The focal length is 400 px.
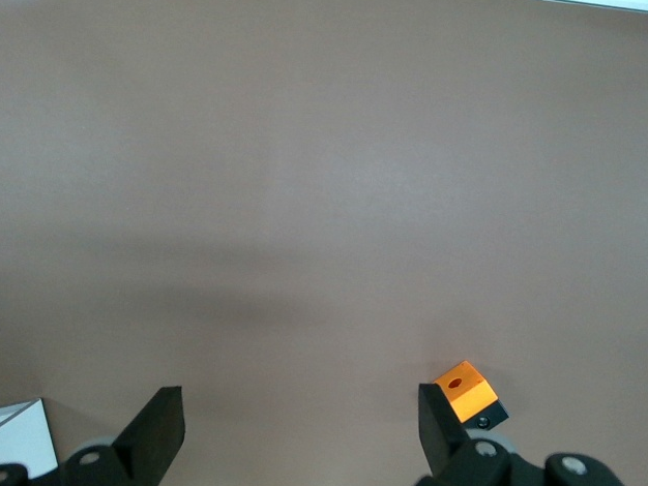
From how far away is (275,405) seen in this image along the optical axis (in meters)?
0.61

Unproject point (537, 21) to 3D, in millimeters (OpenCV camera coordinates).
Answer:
(304, -316, 563)

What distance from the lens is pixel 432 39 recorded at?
1.851 ft

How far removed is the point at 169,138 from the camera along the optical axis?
22.62 inches

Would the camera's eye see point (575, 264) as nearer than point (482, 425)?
No

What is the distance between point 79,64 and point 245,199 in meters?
0.30

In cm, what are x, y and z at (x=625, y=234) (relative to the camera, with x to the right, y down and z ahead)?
(45.3, -1.3, 59.1)

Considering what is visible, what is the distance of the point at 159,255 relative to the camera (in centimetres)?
59.0

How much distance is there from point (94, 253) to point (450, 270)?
0.53 metres

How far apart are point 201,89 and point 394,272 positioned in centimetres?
38.4

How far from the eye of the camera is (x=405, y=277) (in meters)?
0.59

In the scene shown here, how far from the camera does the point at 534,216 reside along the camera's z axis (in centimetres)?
58.8

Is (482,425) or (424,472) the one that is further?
(424,472)

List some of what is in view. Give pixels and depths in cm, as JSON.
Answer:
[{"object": "orange block", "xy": [465, 388], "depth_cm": 54.8}]

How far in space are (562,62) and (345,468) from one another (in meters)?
0.69

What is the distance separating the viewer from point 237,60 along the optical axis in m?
0.56

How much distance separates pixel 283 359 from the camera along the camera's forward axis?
0.60 meters

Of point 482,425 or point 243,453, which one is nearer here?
point 482,425
